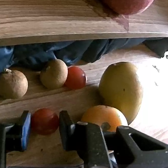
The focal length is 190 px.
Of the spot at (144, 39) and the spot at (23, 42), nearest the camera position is the spot at (23, 42).
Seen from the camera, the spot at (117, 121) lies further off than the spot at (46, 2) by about 3.1 centimeters.
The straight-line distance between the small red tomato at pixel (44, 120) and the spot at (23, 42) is 6.3 centimeters.
